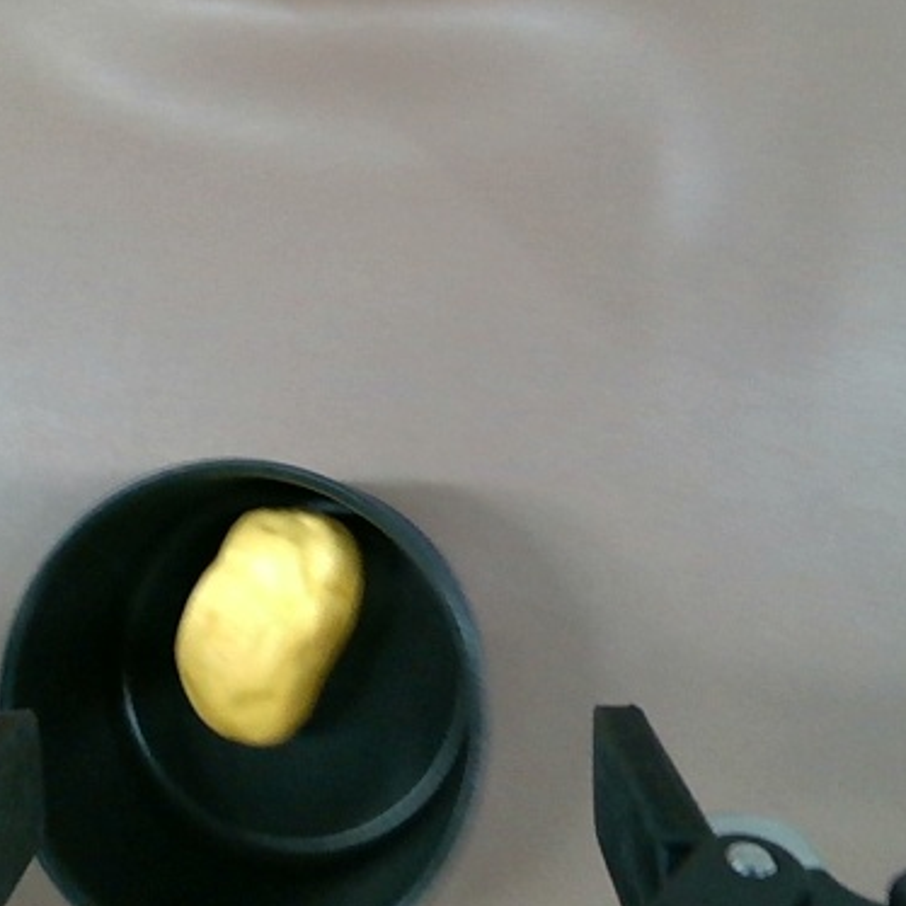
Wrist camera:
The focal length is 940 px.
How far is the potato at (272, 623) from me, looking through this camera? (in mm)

339mm

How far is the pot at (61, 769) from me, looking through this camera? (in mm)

348mm

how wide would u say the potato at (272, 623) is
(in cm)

5.9cm

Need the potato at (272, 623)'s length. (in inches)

3.5in

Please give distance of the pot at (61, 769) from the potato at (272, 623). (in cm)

9.8cm

